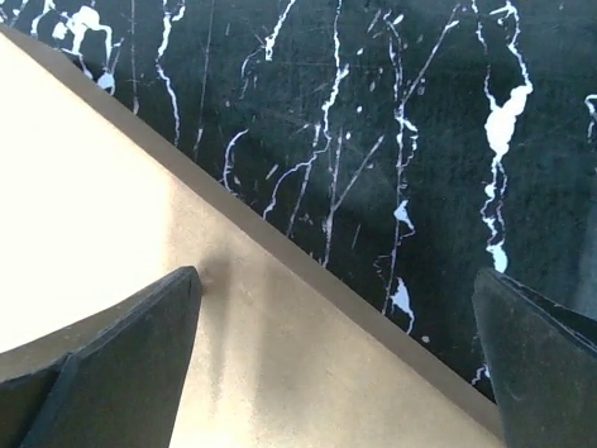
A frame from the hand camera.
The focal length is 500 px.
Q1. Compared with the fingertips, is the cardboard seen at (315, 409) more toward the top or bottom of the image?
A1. bottom

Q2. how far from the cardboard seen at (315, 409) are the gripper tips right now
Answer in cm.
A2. 3.8

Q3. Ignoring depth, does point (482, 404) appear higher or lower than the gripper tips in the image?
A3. lower

